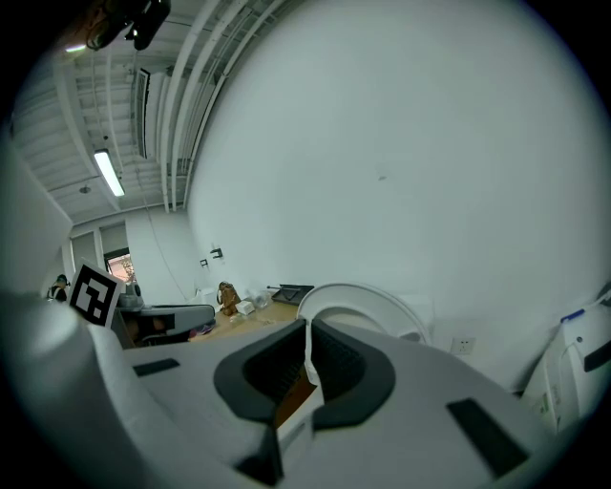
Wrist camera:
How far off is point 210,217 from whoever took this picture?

1481mm

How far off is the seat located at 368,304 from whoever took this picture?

269mm

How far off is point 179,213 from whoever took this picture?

2715mm

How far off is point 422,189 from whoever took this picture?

321mm

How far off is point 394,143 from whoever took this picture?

331mm

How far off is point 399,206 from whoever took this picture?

373mm

